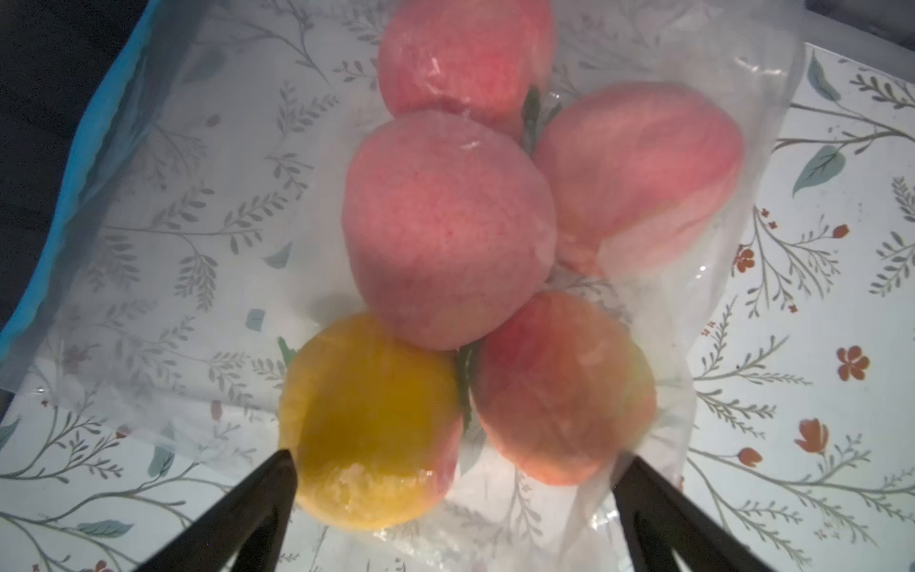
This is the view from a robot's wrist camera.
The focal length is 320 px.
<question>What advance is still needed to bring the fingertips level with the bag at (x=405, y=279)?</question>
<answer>1.3 in</answer>
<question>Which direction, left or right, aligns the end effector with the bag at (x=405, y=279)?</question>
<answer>left</answer>
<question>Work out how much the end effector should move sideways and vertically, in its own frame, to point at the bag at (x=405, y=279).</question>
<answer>0.7 in to the left and 1.6 in up</answer>
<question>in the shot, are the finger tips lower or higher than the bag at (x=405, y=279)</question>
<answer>lower</answer>
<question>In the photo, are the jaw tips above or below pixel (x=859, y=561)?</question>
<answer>above</answer>
